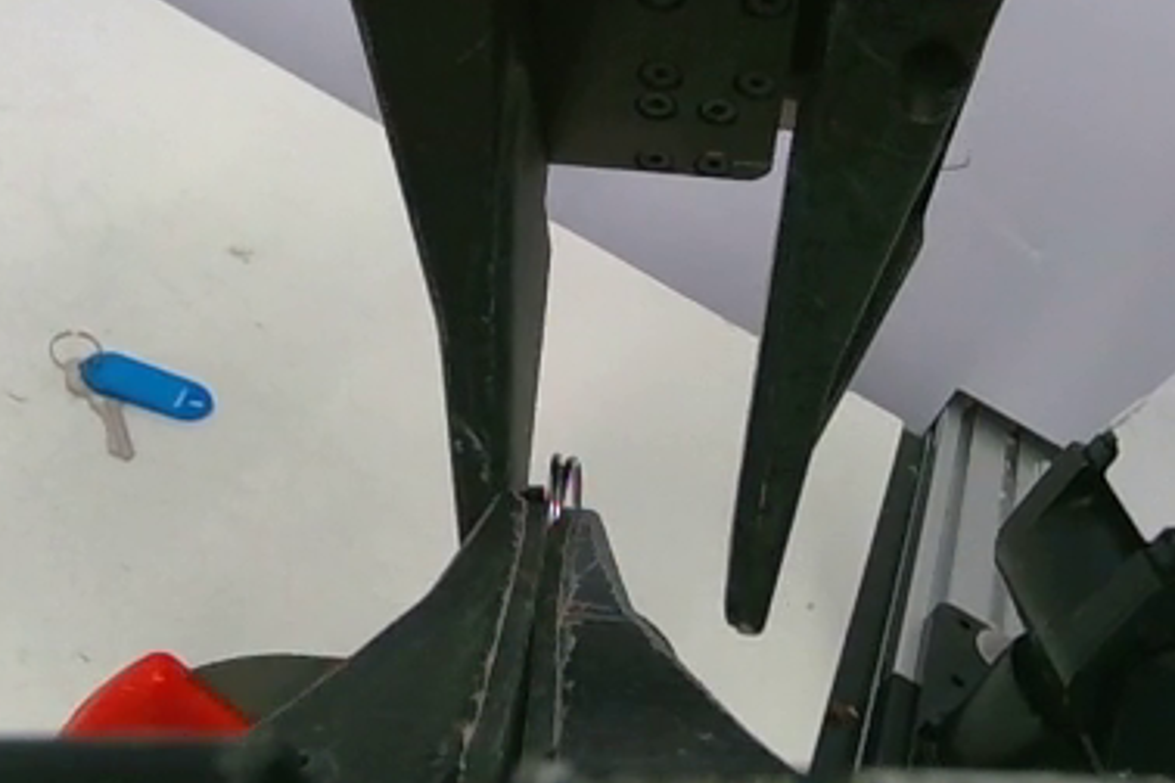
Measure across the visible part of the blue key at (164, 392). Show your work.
True size ≈ 5.0 cm
Edges: (82, 365), (211, 408)
Size in the image = √((211 − 82)² + (408 − 365)²) = 136 px
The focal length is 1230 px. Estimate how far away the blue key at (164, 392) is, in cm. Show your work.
Distance from the camera = focal length × true size / size in the image = 1230 × 5.0 / 136 = 45.2 cm
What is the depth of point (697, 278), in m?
0.742
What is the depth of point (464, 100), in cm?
15.1
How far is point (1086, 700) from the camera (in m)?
0.384
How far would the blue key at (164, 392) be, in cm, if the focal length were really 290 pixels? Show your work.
Distance from the camera = focal length × true size / size in the image = 290 × 5.0 / 136 = 10.7 cm
